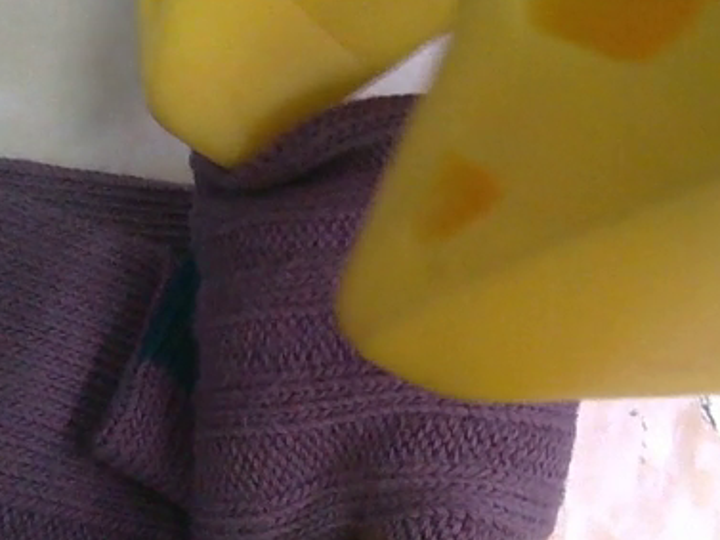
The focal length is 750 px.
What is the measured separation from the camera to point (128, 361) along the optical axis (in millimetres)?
103

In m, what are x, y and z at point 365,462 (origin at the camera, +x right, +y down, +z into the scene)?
(0.001, 0.021, 0.082)

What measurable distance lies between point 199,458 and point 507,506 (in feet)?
0.12

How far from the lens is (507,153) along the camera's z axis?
4.1 centimetres

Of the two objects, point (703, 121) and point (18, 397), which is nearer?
point (703, 121)

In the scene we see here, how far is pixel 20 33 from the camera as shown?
122mm

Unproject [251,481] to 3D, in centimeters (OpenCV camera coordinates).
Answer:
(-1.2, 2.4, 8.5)

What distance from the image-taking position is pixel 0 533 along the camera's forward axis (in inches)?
3.66

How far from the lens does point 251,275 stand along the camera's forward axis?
8.9 cm

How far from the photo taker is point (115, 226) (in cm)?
11.5

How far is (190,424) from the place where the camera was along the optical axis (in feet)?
0.33

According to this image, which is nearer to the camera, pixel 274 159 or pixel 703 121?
pixel 703 121

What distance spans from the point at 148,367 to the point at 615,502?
10.1 cm

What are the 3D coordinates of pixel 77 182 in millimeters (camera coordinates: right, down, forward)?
(-42, -13, 116)

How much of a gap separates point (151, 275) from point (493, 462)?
5.7cm

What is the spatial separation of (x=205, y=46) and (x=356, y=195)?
0.02 m

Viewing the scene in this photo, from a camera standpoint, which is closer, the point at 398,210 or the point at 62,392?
the point at 398,210

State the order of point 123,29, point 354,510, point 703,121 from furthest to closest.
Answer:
point 123,29 → point 354,510 → point 703,121

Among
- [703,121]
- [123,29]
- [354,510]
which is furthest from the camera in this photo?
[123,29]

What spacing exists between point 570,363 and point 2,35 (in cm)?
10.9

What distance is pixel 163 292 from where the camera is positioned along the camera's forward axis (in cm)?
10.8

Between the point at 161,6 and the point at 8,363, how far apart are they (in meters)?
0.05

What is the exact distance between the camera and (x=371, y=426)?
0.08 meters
